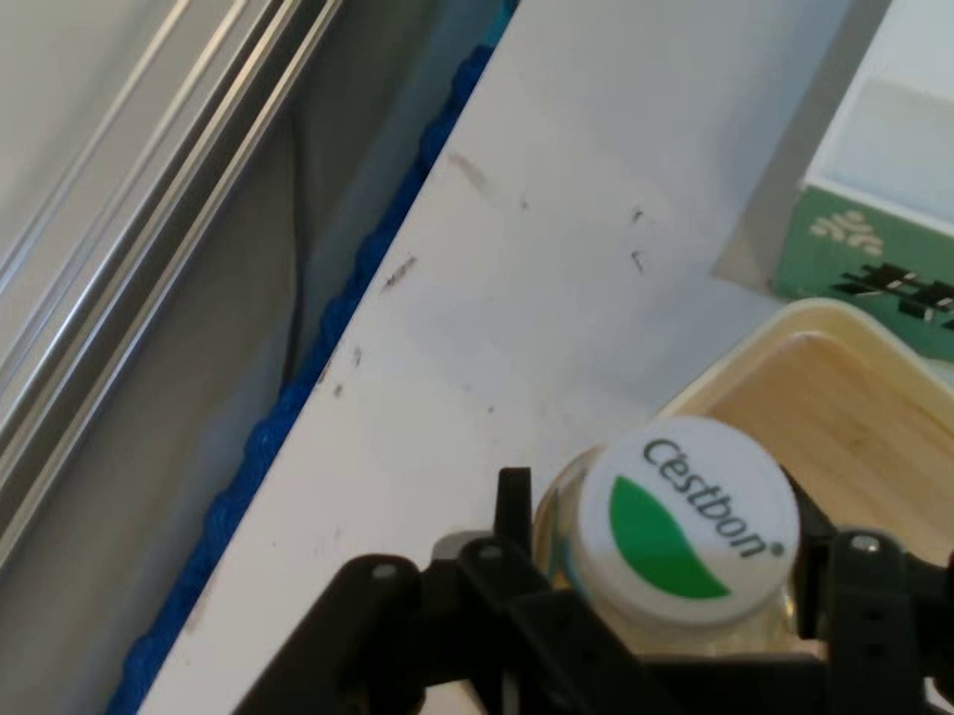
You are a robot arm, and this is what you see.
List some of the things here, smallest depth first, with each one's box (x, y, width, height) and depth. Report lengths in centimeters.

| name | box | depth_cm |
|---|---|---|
| green and white box | [774, 0, 180, 360] | 27.9 |
| wooden tray | [662, 299, 292, 264] | 32.6 |

